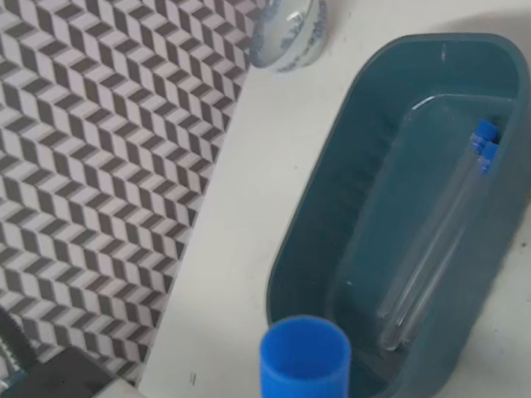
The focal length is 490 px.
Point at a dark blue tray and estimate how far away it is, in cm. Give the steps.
Pixel: (435, 82)
Edge pixels: (312, 173), (504, 256)
Apparent size = sqrt((504 - 312)^2 + (256 - 173)^2) = 209 px
Real size: about 15.6 cm
Distance = focal length * real size / apparent size = 490 * 15.6 / 209 = 36.6 cm
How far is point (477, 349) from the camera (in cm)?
31.3
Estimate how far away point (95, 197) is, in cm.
64.7
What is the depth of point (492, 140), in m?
0.351
